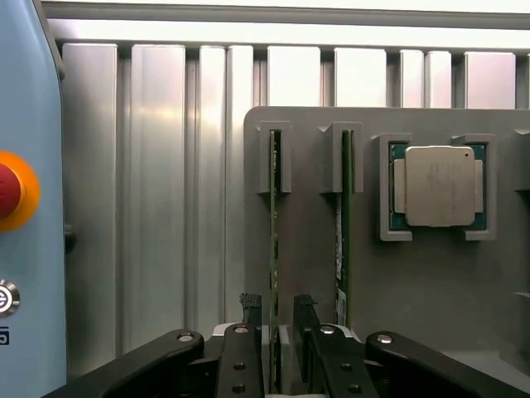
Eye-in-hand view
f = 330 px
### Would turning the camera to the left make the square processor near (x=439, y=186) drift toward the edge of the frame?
Yes

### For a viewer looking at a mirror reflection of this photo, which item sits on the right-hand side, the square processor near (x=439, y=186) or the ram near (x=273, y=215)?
The ram

